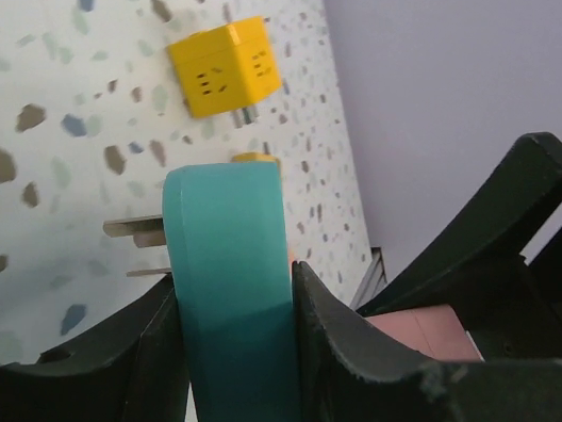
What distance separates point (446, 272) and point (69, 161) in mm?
200

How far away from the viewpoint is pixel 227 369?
0.115 metres

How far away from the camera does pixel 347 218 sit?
2.155ft

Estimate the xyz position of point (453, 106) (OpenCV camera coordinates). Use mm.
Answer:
(270, -164, 651)

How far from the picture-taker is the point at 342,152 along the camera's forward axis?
663mm

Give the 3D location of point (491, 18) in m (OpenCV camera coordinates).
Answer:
(0.300, -0.275, 0.591)

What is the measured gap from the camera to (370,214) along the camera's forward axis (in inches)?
30.29

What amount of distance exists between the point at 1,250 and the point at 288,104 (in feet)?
1.202

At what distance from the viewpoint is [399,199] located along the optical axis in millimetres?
739

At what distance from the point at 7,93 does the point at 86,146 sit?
0.163 ft

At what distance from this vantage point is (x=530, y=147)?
0.440ft

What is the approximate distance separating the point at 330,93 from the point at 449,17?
8.05 inches

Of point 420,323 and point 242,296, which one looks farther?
point 420,323

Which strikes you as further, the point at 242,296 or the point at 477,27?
the point at 477,27

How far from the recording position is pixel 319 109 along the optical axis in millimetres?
589

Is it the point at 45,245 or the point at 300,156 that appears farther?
the point at 300,156

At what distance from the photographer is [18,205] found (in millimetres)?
200
